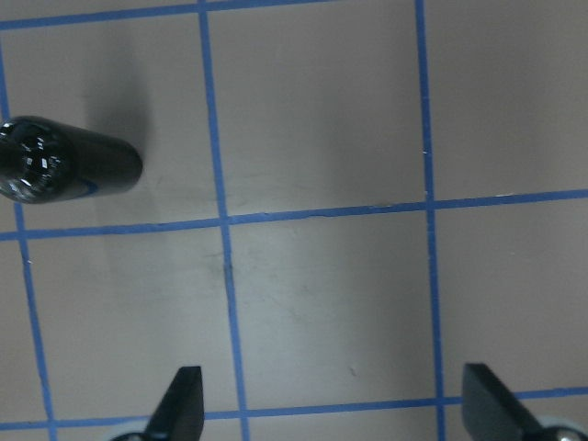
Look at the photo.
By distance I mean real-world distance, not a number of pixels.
Prompt: Please give distance of the spot at (422, 285) from the spot at (83, 356).
Response: About 16.4 inches.

Prompt: Please give distance of the spot at (135, 221) from the spot at (517, 384).
Response: About 19.5 inches.

Prompt: Please give distance of the spot at (212, 263) from the spot at (254, 253).
Response: About 2.0 inches.

